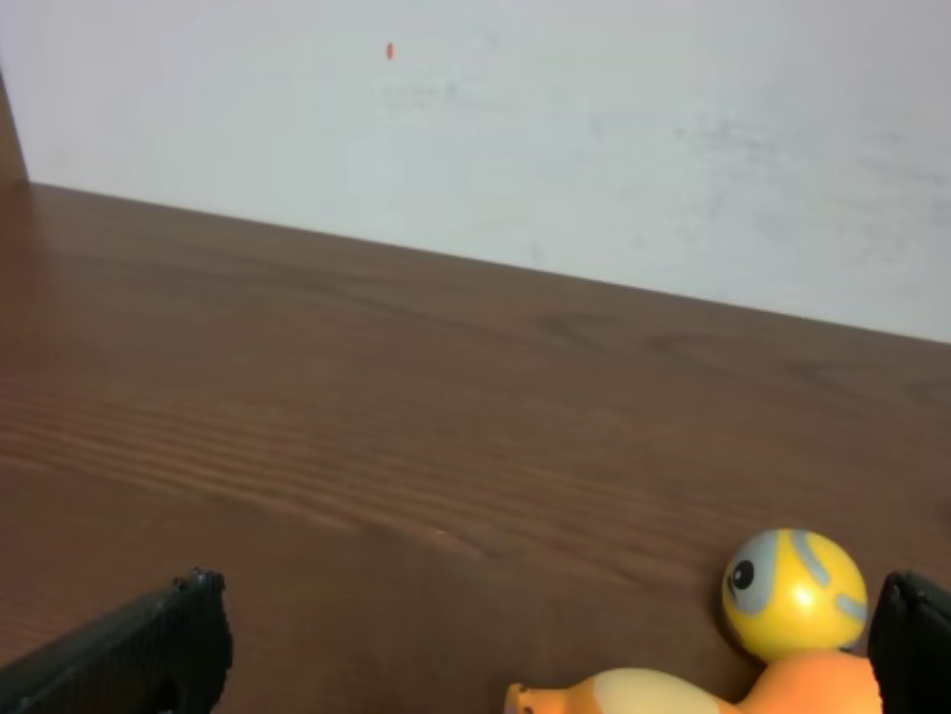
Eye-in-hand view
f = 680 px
When the orange toy at (814, 702) is moved to the ball at (792, 588), is the motion up or down in the image?
up
Hey, can you tell whether the gripper is left or right of the orange toy at (814, 702) in this picture?
left
hey, quick one: which side does the ball at (792, 588) need to scoot toward to be centred horizontally in the picture?
left
